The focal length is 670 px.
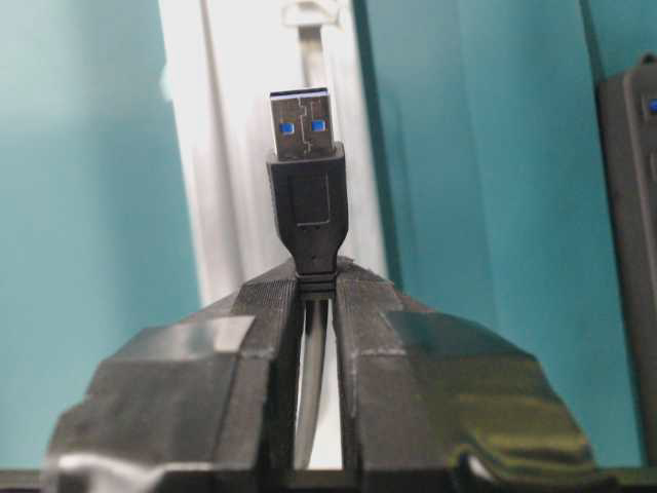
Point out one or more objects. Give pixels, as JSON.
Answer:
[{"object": "thin black USB cable", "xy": [309, 204]}]

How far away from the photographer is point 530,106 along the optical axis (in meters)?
0.24

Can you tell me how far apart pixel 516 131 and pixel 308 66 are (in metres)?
0.08

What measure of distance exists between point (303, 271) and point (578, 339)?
5.81 inches

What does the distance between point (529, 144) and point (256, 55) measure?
0.10 m

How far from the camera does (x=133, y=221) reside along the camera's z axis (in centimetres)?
22.8

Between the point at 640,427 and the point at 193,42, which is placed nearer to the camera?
the point at 193,42

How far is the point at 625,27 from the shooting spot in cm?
24.8

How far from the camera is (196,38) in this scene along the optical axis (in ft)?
0.71

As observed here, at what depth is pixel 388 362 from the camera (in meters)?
0.08

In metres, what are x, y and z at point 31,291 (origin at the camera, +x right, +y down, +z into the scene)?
(-0.099, 0.012, 0.225)

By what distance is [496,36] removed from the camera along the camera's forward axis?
0.792 feet

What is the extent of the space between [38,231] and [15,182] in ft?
0.06

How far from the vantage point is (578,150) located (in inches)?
9.74

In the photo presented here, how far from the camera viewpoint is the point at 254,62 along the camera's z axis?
219mm

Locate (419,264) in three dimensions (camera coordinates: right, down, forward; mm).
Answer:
(34, 3, 242)
